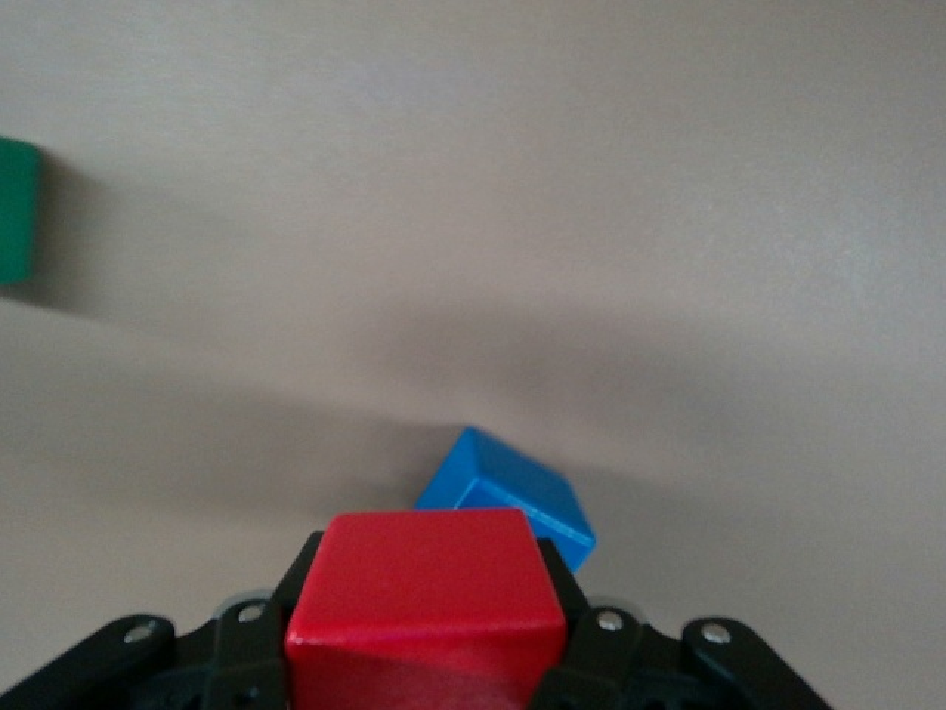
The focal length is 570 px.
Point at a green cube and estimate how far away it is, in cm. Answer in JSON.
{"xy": [15, 215], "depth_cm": 19.3}
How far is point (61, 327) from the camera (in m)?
0.210
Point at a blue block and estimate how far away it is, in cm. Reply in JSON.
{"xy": [484, 474], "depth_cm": 18.7}
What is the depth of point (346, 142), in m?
0.202
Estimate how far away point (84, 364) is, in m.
0.213
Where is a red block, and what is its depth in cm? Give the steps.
Location: (429, 610)
Endpoints: (296, 609), (560, 609)
Apparent span = 560 - 296 = 264 px
Physical span ≈ 5.0 cm
Depth = focal length * physical span / apparent span = 570 * 5.0 / 264 = 10.8 cm
